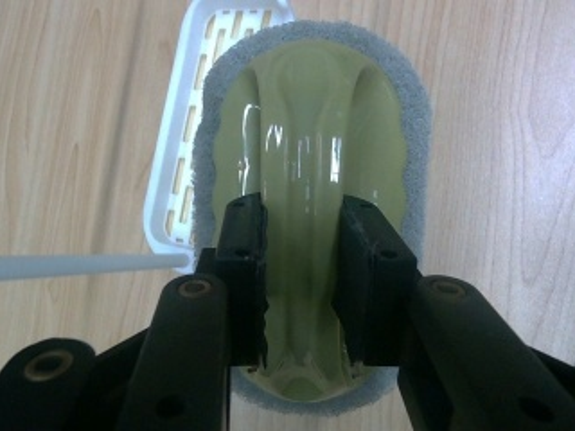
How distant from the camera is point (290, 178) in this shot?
0.10 m

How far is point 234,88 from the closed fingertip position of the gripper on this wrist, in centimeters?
4.8

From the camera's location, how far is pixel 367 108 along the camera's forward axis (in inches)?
4.36

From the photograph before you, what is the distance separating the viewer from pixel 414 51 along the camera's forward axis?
208 mm

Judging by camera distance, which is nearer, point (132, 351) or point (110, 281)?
point (132, 351)

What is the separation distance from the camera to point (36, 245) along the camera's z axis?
10.70 inches

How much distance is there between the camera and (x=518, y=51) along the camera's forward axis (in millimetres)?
195

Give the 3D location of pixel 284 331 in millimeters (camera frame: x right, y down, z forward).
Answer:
(-1, 29, 99)

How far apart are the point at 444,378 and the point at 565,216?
164 millimetres

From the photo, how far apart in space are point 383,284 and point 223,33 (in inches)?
8.29

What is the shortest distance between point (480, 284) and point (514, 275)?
0.01m

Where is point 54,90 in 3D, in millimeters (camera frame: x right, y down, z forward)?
(-171, -92, 275)

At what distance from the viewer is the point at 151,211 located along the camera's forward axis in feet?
0.72

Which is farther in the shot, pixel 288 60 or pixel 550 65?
pixel 550 65

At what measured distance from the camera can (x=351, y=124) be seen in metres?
0.11

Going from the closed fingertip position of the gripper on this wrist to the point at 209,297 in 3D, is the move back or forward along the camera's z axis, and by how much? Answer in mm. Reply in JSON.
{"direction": "back", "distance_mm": 43}

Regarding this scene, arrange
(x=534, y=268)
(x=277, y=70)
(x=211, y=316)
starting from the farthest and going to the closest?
(x=534, y=268), (x=277, y=70), (x=211, y=316)

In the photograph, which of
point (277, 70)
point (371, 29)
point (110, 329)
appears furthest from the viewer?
point (110, 329)

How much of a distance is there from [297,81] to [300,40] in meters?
0.02

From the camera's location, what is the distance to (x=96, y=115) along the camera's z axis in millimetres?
263

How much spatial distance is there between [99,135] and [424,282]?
25.1 cm

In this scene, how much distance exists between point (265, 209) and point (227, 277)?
27 mm

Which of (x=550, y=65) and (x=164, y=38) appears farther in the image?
(x=164, y=38)

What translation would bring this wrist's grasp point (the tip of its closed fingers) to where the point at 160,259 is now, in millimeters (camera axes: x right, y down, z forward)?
(-62, 13, 65)

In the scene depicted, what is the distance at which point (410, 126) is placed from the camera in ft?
0.39

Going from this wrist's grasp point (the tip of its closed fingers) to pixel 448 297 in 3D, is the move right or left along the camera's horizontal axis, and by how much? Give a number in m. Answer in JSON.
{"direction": "right", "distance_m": 0.027}

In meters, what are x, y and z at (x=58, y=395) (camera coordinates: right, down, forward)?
(-0.031, 0.025, 0.051)
